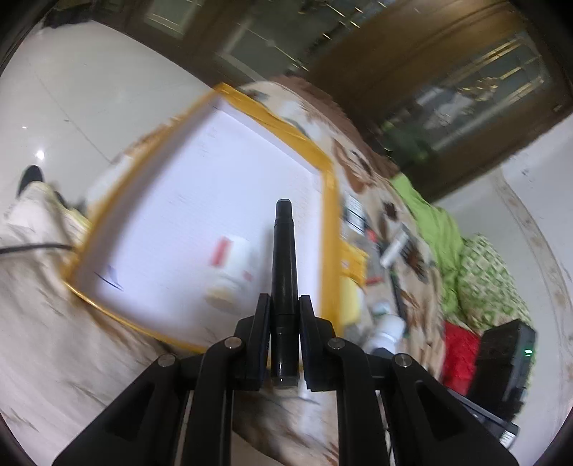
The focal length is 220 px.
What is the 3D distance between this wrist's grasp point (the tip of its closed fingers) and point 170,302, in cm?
9.5

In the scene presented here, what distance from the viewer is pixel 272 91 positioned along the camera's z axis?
43.2 centimetres

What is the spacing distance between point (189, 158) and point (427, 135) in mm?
1135

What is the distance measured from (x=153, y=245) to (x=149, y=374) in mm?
131

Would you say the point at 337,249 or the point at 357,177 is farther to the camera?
the point at 357,177

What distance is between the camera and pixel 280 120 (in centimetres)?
30.5

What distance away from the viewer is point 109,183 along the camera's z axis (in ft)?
0.56

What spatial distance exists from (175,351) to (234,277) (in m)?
0.08

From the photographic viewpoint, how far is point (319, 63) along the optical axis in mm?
781

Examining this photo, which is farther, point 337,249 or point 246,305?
point 337,249

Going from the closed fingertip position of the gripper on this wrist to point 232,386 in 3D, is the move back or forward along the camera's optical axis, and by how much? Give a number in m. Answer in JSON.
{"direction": "back", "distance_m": 0.066}

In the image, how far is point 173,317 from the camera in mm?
151

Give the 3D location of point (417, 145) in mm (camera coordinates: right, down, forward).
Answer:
(686, -499, 912)

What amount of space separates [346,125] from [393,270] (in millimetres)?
443

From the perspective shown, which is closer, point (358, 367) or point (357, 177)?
point (358, 367)

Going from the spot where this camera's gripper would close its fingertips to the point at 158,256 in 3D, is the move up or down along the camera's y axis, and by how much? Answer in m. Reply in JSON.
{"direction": "up", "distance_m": 0.023}

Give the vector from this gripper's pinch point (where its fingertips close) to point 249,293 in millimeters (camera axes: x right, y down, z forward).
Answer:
(-33, 15, 74)

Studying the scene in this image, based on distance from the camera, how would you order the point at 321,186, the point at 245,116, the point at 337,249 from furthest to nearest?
the point at 321,186, the point at 245,116, the point at 337,249

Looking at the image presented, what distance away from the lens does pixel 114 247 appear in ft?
0.45

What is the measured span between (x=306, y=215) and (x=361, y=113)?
909 mm

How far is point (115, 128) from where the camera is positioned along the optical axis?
554mm

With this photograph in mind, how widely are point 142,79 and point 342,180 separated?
3.652 ft

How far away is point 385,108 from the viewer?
2.749 ft

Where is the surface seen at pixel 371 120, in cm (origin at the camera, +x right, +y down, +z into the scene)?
(43.0, -60.0, 91.3)

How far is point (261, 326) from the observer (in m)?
0.09

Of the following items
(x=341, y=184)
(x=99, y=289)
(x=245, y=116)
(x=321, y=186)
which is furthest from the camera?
(x=341, y=184)

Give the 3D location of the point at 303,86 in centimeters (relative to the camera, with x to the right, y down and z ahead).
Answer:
(5.8, -47.1, 54.7)
